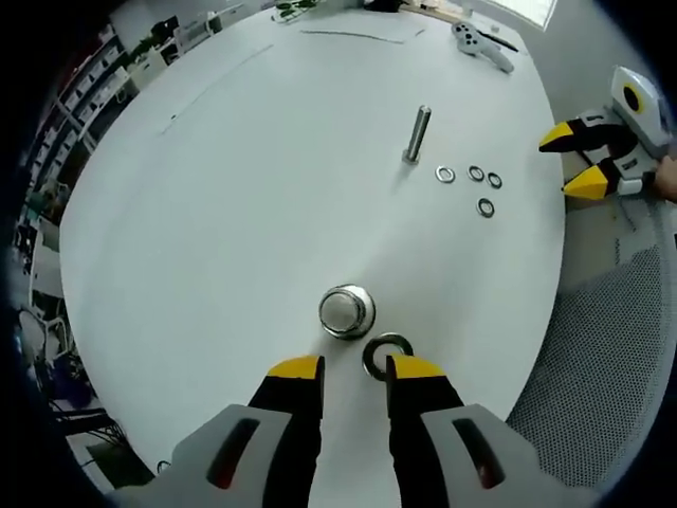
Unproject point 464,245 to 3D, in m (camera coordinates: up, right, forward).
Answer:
(0.010, 0.092, 0.167)

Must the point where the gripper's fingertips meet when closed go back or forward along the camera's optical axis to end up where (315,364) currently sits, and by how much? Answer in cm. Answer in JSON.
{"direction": "back", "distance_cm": 3.2}

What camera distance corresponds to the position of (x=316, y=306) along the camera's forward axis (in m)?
0.16

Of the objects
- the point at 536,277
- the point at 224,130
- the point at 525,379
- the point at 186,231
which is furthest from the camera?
the point at 224,130

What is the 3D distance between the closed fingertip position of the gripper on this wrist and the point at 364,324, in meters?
0.02

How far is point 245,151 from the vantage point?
199mm

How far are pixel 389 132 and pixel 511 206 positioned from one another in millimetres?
143

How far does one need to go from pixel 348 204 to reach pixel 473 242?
0.357 ft

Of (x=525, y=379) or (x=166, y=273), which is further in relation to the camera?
(x=166, y=273)

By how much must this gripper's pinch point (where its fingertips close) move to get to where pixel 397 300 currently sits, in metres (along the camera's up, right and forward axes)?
(0.020, 0.035, 0.033)

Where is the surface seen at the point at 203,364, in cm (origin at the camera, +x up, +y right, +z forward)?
(-9.2, -12.7, 14.5)

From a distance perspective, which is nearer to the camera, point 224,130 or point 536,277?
point 536,277

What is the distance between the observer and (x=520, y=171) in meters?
0.19

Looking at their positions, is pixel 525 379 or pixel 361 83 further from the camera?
pixel 361 83

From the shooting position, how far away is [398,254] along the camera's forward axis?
0.545ft

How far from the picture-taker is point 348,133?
199mm

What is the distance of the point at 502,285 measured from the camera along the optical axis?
0.515 feet

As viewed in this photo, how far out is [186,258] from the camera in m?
0.17

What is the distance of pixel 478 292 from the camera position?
157 mm

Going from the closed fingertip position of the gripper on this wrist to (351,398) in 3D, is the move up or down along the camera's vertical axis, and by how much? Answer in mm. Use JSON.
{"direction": "down", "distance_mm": 52}

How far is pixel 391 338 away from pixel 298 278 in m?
0.08

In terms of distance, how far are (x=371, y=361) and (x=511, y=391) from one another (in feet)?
0.44

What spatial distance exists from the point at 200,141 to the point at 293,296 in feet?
0.79

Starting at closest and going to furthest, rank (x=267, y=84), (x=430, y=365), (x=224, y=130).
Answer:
(x=430, y=365) < (x=224, y=130) < (x=267, y=84)

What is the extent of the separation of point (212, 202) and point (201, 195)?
2.2cm

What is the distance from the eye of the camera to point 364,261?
165mm

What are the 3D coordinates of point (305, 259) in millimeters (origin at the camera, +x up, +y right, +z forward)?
(-2, -35, 167)
